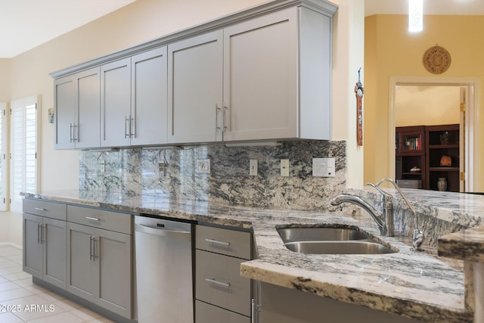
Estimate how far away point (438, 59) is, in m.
4.160
